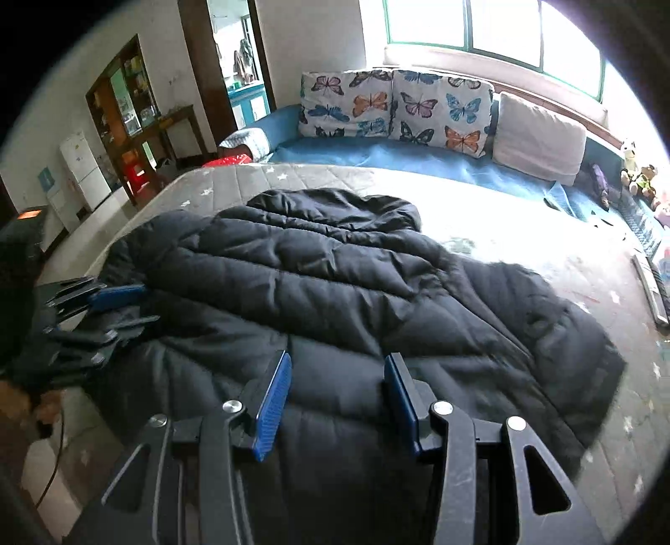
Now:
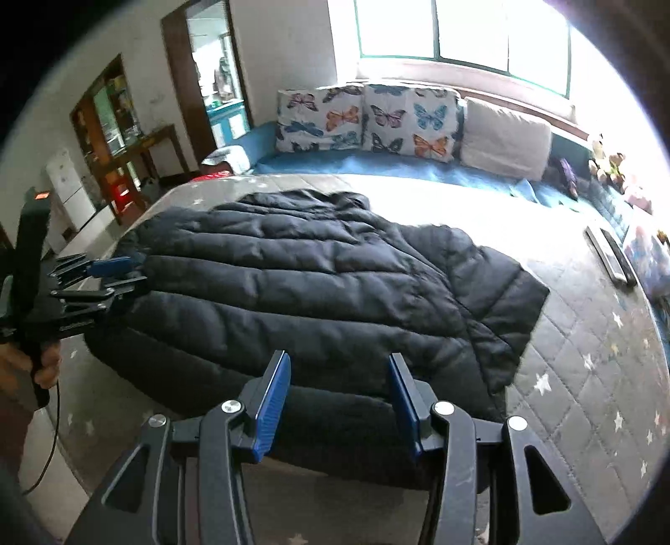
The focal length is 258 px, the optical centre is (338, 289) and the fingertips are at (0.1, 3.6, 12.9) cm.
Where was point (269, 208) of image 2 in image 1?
[289, 217]
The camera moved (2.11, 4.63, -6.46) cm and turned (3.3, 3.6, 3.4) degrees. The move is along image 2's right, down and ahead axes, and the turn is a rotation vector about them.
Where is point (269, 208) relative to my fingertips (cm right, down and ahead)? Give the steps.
Match in image 1: (289, 217)
Lens distortion: too large to triangulate
Depth ≈ 27.9 cm
Right of the camera ≈ -7.9 cm
Down from the camera ≈ -9.3 cm
From the fingertips = (right, down, depth) - fingertips = (-7.9, -9.3, 27.9) - (0.1, 3.6, 12.9) = (-8.0, -12.9, 15.0) cm
If I closed now, would that point be between the fingertips? no
